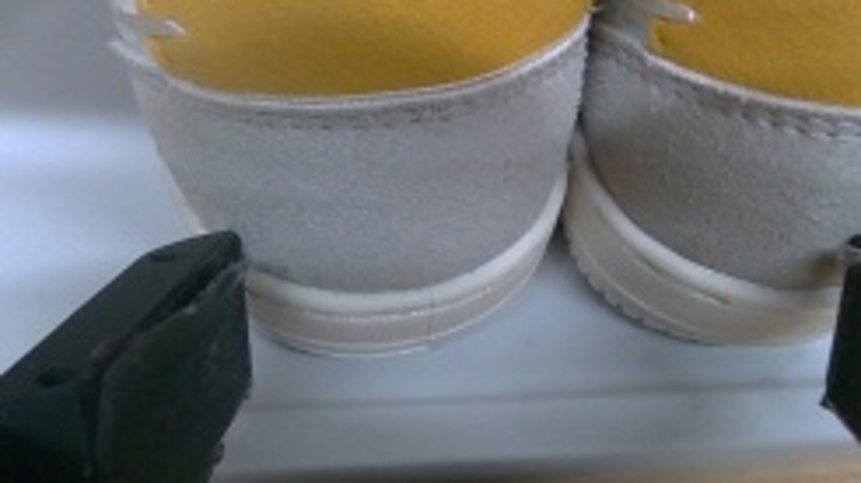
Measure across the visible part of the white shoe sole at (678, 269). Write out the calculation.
True size: about 3.6 cm
Edges: (568, 206), (798, 339)
Apparent size = sqrt((798 - 568)^2 + (339 - 206)^2) = 266 px
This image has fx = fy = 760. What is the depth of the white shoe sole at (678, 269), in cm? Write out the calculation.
Depth = focal length * true size / apparent size = 760 * 3.6 / 266 = 10.3 cm
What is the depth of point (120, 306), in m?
0.072
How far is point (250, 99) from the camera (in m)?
0.070
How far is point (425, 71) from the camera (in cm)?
6.7
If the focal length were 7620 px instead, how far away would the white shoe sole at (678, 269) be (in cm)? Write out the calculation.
Depth = focal length * true size / apparent size = 7620 * 3.6 / 266 = 103.1 cm
